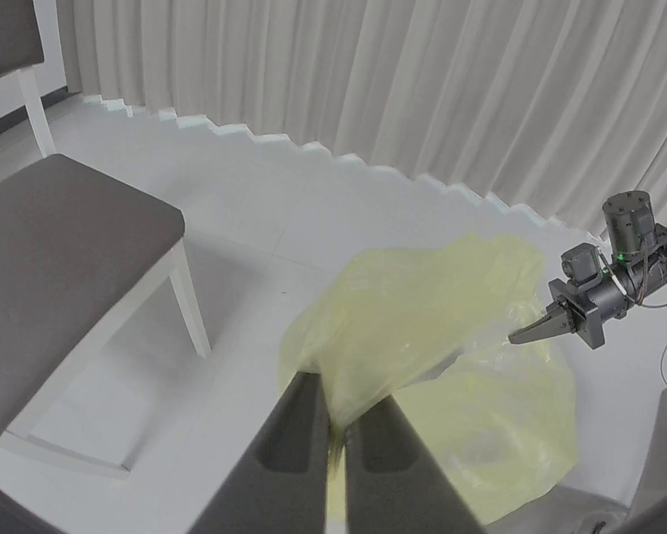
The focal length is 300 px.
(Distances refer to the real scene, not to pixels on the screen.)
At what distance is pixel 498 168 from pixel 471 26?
0.65m

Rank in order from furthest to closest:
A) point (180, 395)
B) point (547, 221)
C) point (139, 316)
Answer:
point (547, 221)
point (139, 316)
point (180, 395)

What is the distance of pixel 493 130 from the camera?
3.736ft

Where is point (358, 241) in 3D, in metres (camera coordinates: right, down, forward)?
(0.091, -0.088, 1.047)

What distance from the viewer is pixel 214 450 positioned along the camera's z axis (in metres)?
0.57

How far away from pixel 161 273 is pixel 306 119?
3.705ft

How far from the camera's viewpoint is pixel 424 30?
89.9 centimetres

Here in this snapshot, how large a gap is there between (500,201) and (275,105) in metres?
1.25

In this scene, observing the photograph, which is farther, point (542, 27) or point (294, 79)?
point (294, 79)

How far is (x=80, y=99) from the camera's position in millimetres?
1354

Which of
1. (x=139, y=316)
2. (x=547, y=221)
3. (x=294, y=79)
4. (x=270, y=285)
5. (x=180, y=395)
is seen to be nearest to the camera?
(x=180, y=395)

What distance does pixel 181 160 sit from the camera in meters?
1.15

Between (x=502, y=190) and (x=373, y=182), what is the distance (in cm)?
67.3

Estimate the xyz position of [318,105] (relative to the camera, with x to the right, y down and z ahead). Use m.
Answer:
(-0.069, -0.742, 1.241)

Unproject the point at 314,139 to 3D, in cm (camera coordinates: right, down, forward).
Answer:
(-9.5, -63.0, 138.4)

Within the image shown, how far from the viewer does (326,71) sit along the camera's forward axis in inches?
43.86

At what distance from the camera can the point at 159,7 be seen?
92.3 cm

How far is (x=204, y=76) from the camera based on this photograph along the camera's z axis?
1.20 m

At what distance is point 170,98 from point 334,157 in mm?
975

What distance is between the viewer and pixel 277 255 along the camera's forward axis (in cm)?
93.8

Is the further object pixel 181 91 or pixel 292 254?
pixel 181 91

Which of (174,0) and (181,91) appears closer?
(174,0)

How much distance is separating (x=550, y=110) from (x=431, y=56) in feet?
1.88
